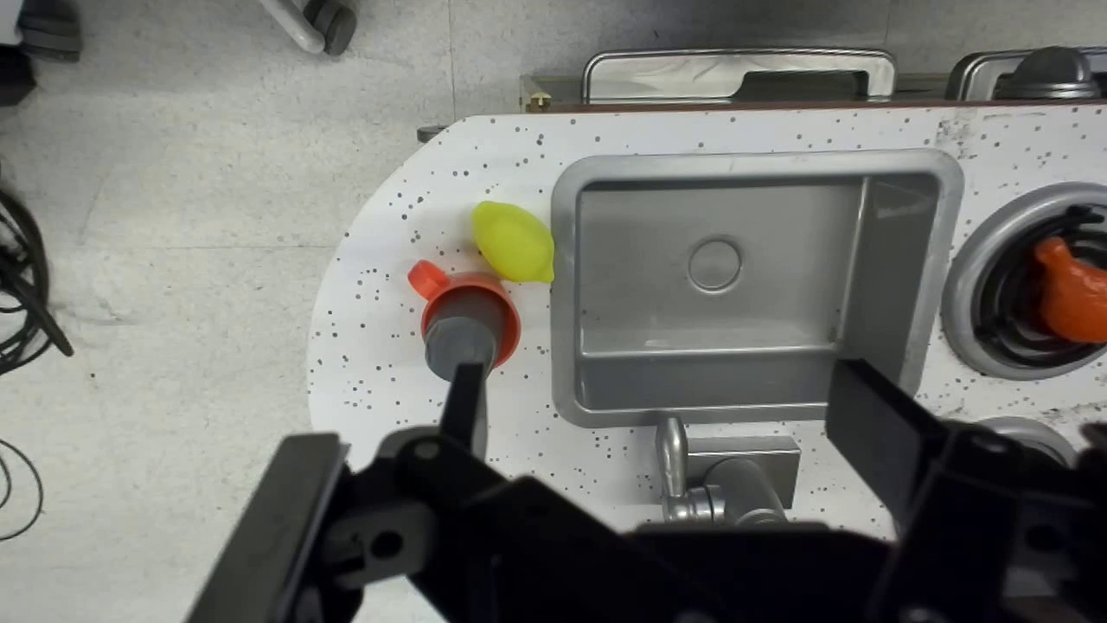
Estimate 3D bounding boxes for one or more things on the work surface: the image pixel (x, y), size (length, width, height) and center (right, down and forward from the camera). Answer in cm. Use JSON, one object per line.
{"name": "yellow lemon", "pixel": [513, 240], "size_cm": [4.5, 4.3, 3.1], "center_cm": [-2.4, -4.3, 37.3]}

